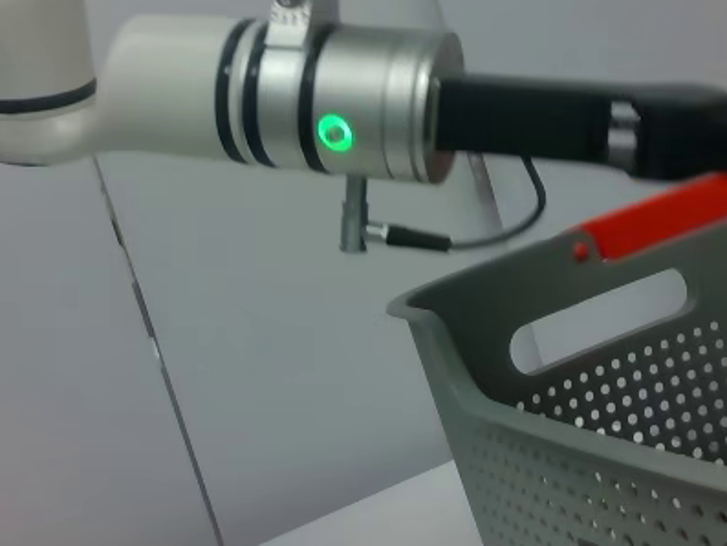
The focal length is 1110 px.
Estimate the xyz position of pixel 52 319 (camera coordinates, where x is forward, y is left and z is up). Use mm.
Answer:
(860, 243, -36)

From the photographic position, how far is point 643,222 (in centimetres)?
60.0

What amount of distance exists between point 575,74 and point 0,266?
45.3 centimetres

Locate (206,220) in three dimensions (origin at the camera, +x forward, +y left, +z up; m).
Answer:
(0.884, 0.126, 0.042)

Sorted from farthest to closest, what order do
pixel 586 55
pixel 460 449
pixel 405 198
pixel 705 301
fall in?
pixel 405 198, pixel 586 55, pixel 705 301, pixel 460 449

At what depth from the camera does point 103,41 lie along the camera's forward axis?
2.811ft

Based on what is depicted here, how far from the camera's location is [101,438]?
874mm

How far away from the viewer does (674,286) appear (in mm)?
770

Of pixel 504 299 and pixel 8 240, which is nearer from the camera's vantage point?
pixel 504 299

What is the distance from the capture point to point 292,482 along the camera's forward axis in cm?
91.2

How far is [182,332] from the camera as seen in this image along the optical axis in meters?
0.885

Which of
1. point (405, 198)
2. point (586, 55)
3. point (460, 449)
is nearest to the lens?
point (460, 449)

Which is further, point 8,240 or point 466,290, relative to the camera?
point 8,240

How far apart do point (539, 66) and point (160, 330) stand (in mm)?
357

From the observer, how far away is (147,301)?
877 millimetres

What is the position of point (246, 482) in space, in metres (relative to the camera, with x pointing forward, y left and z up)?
(0.904, 0.095, -0.170)

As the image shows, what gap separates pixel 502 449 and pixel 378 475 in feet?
1.590

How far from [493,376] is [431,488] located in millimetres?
295

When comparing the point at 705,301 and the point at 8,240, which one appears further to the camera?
the point at 8,240

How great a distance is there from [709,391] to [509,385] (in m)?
0.117

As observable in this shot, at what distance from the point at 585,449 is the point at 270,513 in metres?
0.570

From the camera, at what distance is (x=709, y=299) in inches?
23.89

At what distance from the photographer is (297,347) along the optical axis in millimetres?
908
